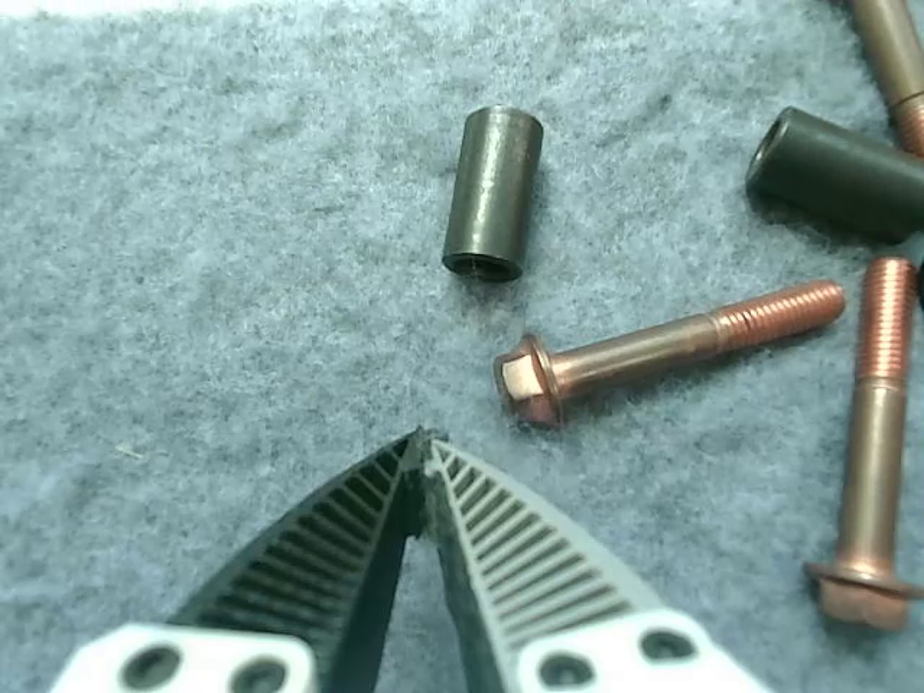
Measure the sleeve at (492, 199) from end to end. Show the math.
Physical span ≈ 3.7 cm
Opposite edges: (480, 277), (508, 107)
Apparent span = √((508 - 480)² + (277 - 107)²) = 172 px
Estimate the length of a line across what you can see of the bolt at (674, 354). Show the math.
Physical span ≈ 7.2 cm
Opposite edges: (498, 388), (820, 327)
Apparent span = √((820 - 498)² + (388 - 327)²) = 328 px
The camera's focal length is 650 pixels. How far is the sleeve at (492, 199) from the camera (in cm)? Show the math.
Depth = focal length × physical span / apparent span = 650 × 3.7 / 172 = 14.0 cm
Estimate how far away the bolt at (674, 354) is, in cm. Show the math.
Depth = focal length × physical span / apparent span = 650 × 7.2 / 328 = 14.3 cm
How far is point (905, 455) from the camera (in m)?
0.135
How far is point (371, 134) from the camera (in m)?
0.156
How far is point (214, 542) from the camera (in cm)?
14.0
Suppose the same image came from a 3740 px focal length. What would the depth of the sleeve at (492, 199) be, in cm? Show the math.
Depth = focal length × physical span / apparent span = 3740 × 3.7 / 172 = 80.5 cm
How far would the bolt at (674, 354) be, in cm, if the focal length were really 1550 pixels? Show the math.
Depth = focal length × physical span / apparent span = 1550 × 7.2 / 328 = 34.0 cm
